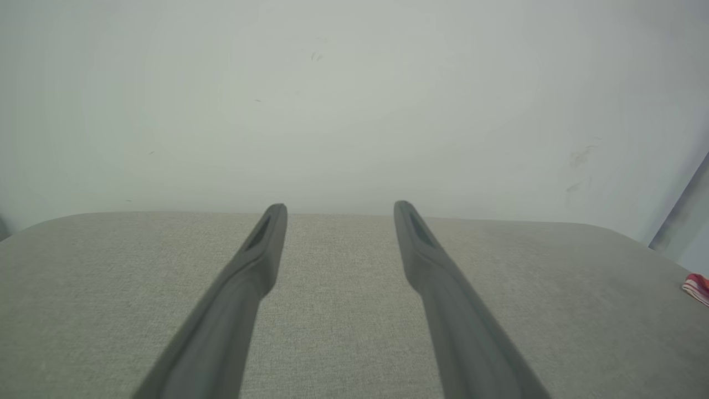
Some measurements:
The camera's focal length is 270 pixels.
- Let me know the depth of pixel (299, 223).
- approx. 427 mm
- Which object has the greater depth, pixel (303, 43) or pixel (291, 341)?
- pixel (303, 43)
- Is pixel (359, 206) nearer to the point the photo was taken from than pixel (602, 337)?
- no
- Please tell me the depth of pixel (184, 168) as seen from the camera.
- approx. 558 mm
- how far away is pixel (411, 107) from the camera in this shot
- approx. 588 mm
